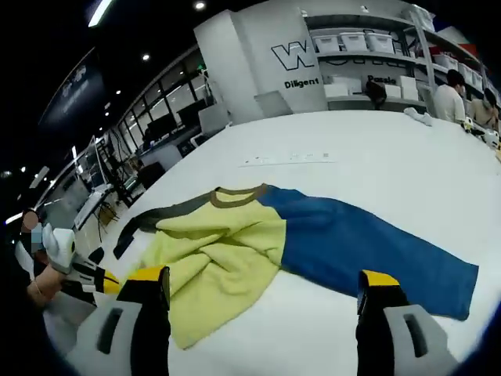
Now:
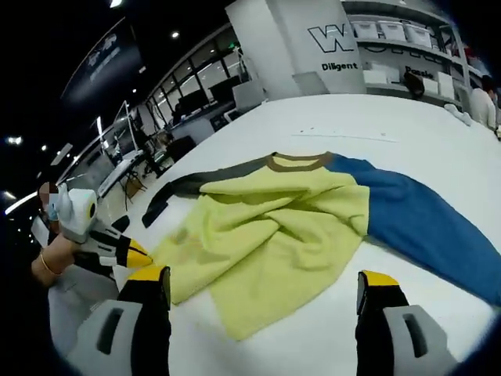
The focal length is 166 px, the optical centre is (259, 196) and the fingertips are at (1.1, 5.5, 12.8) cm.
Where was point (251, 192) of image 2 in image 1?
[192, 229]
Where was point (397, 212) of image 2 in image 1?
[317, 240]
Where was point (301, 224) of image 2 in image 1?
[225, 257]
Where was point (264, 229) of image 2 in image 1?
[199, 262]
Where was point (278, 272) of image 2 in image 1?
[209, 296]
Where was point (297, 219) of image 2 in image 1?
[222, 253]
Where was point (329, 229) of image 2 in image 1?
[250, 260]
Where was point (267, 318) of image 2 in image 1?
[203, 332]
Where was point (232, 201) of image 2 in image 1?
[180, 236]
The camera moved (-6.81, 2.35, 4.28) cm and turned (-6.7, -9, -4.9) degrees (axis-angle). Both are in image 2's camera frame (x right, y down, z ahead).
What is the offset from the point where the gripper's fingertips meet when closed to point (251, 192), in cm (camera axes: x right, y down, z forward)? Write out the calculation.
Match in image 1: (192, 229)
Lens distortion: too large to triangulate
Depth ≈ 25.1 cm
Right of the camera = (x − centre x) × depth ÷ focal length = (251 − 259) × 25.1 ÷ 166 = -1.2 cm
Down from the camera = (y − centre y) × depth ÷ focal length = (192 − 196) × 25.1 ÷ 166 = -0.6 cm
Offset = (right, down, depth) − fingertips = (-1.2, -0.6, 25.1) − (1.1, 5.5, 12.8) = (-2.3, -6.1, 12.3) cm
Would closing now pinch that exact spot? no
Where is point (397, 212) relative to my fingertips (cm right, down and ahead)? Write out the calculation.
Match in image 1: (317, 240)
Lens distortion: too large to triangulate
Depth ≈ 15.2 cm
Right of the camera ≈ 17.0 cm
Down from the camera ≈ 2.0 cm
Offset = (right, down, depth) − fingertips = (17.0, 2.0, 15.2) − (1.1, 5.5, 12.8) = (15.9, -3.5, 2.4) cm
Would closing now pinch that exact spot? no
